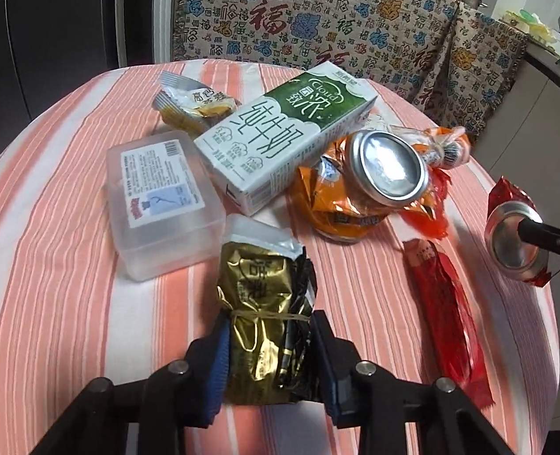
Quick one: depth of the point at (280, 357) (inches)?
4 inches.

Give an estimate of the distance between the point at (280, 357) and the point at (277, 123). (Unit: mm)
124 millimeters.

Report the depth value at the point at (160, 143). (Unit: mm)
155 millimeters.

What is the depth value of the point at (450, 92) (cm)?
76 centimeters.

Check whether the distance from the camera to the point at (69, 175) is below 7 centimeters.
No.

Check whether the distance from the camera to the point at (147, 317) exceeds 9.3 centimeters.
Yes.

